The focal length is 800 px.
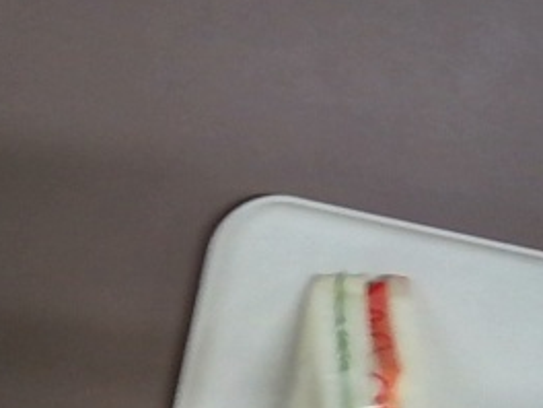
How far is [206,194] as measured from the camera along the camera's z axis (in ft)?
1.282

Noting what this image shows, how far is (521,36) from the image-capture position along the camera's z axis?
402mm

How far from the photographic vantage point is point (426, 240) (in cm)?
40.6

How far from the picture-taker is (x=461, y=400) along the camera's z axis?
0.419 metres

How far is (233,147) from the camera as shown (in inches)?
15.35

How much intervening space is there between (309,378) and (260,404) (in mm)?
29

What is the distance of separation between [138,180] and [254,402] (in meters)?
0.127

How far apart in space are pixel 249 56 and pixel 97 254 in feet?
0.396

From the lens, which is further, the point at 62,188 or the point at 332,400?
the point at 332,400

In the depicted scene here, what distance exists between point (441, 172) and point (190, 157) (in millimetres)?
126

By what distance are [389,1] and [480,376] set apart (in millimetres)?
197

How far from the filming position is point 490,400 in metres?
0.421

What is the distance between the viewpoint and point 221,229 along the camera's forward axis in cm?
39.2

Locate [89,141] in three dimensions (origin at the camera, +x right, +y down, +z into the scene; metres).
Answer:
(-0.087, -0.030, 0.381)

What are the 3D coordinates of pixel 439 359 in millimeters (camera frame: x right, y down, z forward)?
(87, 81, 414)

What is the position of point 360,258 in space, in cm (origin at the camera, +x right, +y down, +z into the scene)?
(4.5, 2.8, 40.3)

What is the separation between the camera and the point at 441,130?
0.402m

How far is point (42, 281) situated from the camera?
15.19 inches

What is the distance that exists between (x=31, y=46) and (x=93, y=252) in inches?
3.98
